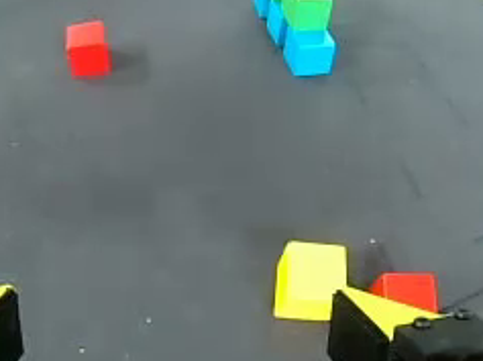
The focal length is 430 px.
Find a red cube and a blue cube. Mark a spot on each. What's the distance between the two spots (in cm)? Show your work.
Red cube: pixel (84, 39), depth ≈ 31.4 cm
Blue cube: pixel (310, 49), depth ≈ 31.4 cm
Difference in the image plane ≈ 17.2 cm
Depth difference = 31.4 - 31.4 = 0.0 cm
Total distance = sqrt(difference in the image plane^2 + depth difference^2) = sqrt(17.2^2 + 0.0^2) = 17.2 cm
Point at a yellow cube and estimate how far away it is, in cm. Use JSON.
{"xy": [310, 270], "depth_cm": 19.3}
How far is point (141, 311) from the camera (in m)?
0.210
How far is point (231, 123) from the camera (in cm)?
29.7
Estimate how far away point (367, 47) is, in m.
0.357
